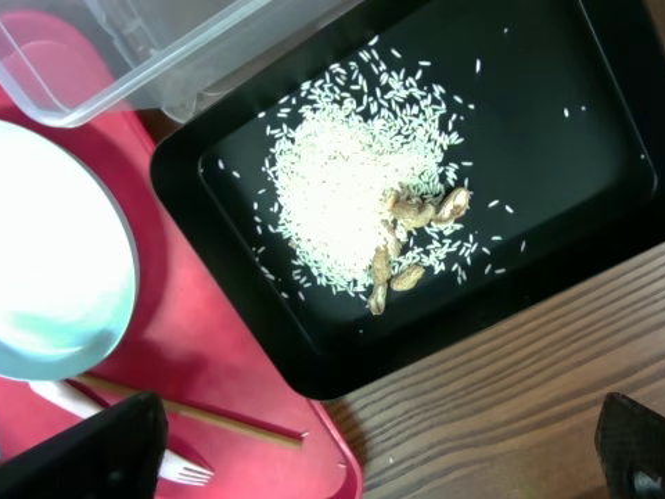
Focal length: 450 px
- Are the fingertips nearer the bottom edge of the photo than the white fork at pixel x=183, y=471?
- Nope
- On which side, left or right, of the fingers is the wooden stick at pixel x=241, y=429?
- Left
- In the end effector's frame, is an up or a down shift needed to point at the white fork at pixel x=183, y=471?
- Down
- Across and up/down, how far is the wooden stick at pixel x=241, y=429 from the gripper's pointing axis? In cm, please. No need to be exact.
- Left by 11 centimeters, down by 20 centimeters
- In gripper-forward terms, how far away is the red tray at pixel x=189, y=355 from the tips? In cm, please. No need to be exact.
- Roughly 20 centimeters
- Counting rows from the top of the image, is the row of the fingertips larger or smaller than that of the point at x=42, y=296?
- Larger
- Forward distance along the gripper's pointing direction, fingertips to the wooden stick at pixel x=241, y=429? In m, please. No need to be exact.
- Roughly 0.19 meters
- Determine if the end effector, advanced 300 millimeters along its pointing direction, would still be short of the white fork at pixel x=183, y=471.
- Nope
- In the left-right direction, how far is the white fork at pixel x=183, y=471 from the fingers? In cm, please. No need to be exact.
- Left by 16 centimeters
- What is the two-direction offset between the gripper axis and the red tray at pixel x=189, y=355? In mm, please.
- Left by 144 millimeters, down by 140 millimeters
